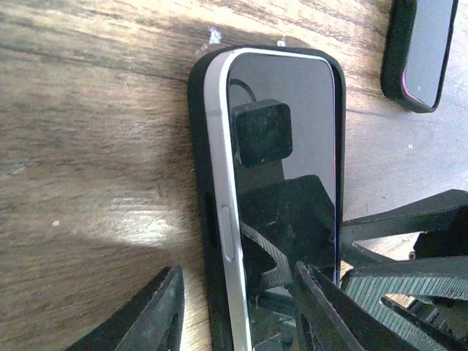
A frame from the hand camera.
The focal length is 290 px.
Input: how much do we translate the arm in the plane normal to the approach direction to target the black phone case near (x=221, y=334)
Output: 0.6 centimeters to the left and 2.3 centimeters down.
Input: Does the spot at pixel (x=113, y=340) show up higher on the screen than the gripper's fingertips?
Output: No.
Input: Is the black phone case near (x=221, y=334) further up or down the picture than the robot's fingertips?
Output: Down.
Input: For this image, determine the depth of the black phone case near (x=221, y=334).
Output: Around 10.3 centimeters.
